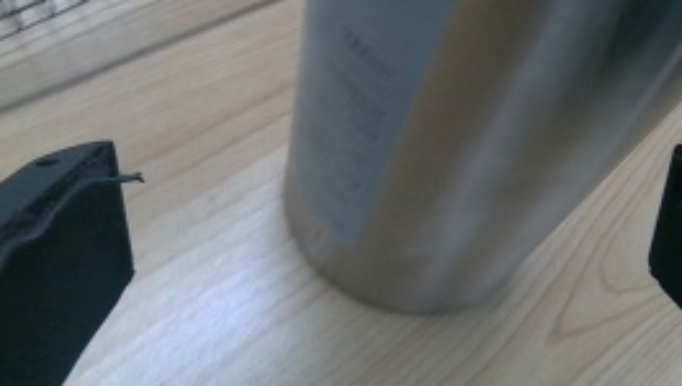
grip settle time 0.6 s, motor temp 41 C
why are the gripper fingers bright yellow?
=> They aren't yellow, they're dark, close to black.
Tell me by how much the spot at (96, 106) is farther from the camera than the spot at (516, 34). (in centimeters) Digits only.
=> 12.0
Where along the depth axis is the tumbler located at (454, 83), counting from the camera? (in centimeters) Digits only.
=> 9.9
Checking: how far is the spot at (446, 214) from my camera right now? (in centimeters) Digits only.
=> 13.1
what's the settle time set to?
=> The grip settle time is 0.6 s.
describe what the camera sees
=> A shiny metallic cylinder with a blue-grey label stands on a light wood-grain surface, with dark gripper fingers at the left and right edges.
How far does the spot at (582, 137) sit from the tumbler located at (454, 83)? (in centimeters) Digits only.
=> 2.7
